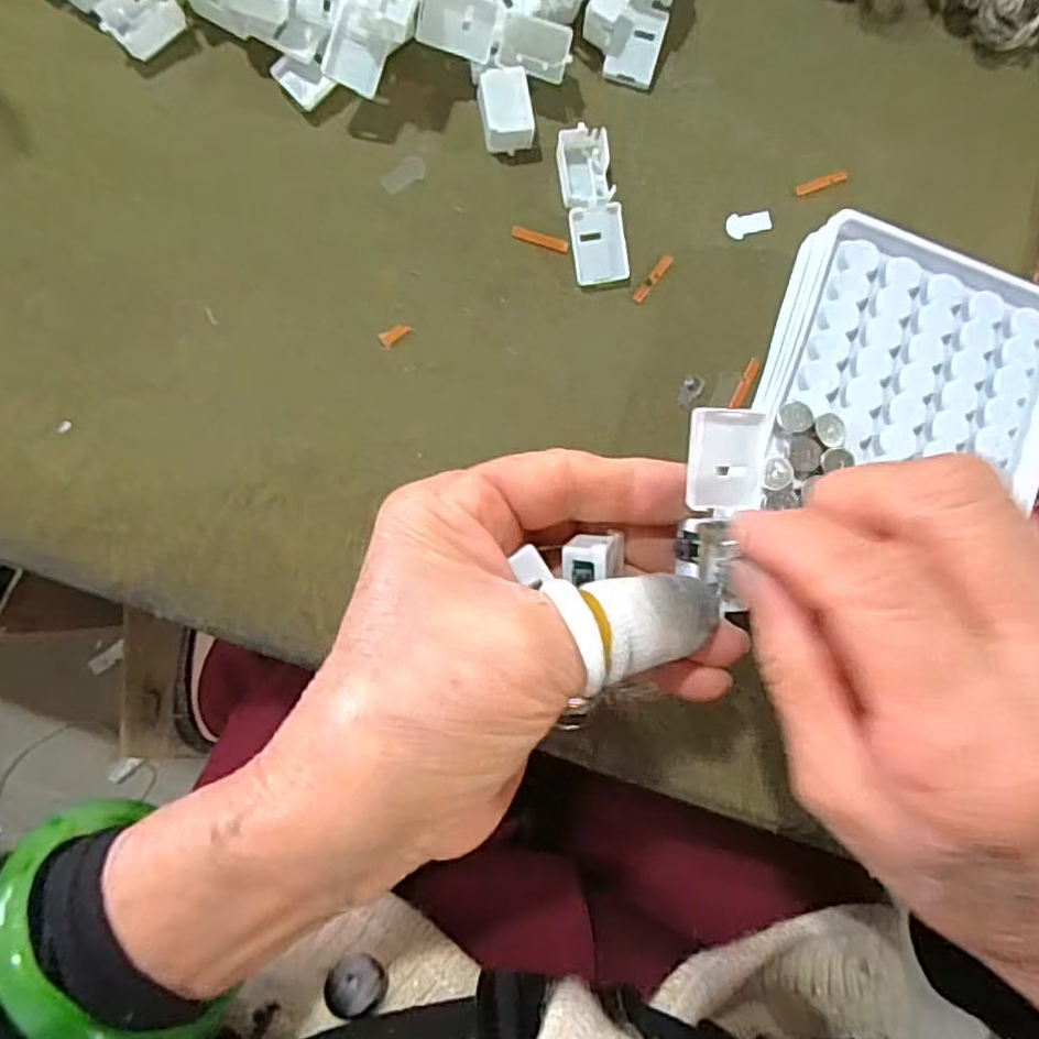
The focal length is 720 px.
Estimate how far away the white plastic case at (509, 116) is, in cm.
26.6
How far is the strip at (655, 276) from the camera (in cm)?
26.8
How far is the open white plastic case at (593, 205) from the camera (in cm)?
26.6
